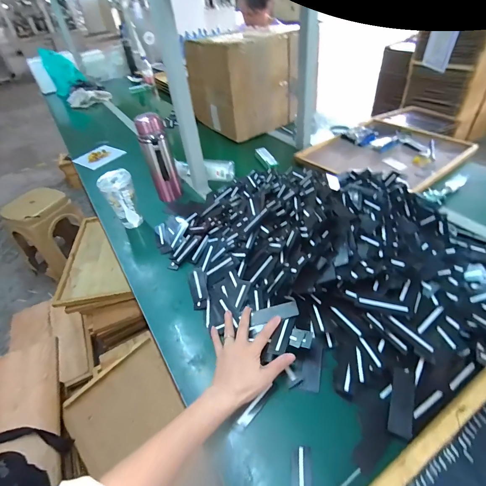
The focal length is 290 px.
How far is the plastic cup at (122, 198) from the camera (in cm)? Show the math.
Opposite edges: (106, 171), (141, 224)
Real size ~ 17.4 cm
Apparent size = sqrt((141 - 106)**2 + (224 - 171)**2) = 64 px
Depth = focal length * real size / apparent size = 290 * 17.4 / 64 = 78.8 cm
